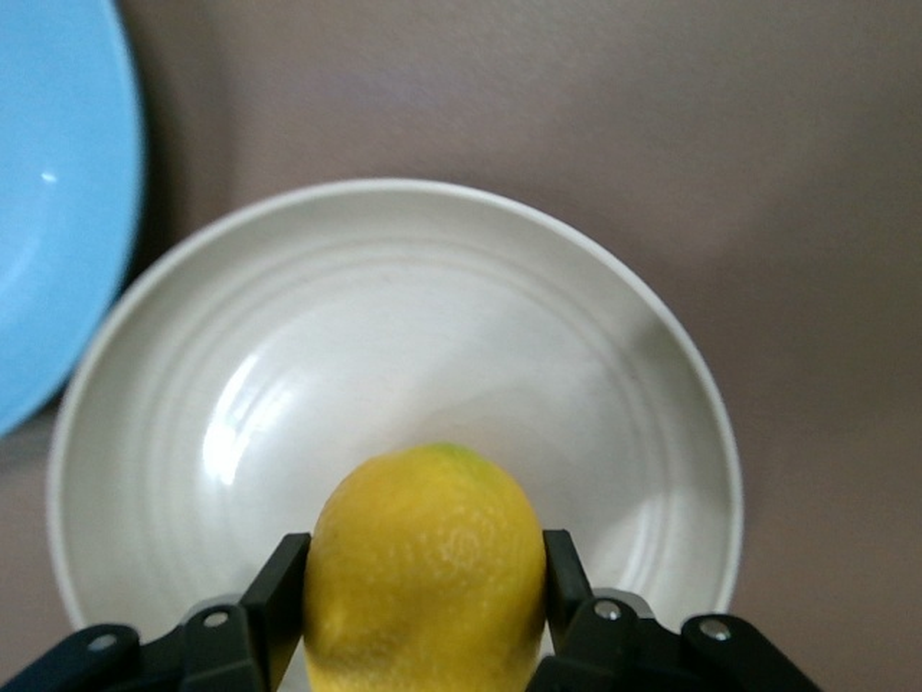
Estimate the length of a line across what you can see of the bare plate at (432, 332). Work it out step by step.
True span ~ 17.7 cm
Opposite edges: (59, 413), (720, 399)
Span in pixels = sqrt((720 - 59)**2 + (413 - 399)**2) = 661 px
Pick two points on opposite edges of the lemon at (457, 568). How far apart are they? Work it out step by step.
True span ~ 5.5 cm
Opposite edges: (306, 568), (545, 568)
Span in pixels = 545 - 306 = 239 px
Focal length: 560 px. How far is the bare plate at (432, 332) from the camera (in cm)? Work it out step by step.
Distance from the camera = focal length * true span / span in pixels = 560 * 17.7 / 661 = 15.0 cm
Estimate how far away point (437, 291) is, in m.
0.156
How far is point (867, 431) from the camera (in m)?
0.168
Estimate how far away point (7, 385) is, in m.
0.154
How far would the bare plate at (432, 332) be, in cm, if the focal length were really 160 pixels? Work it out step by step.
Distance from the camera = focal length * true span / span in pixels = 160 * 17.7 / 661 = 4.3 cm
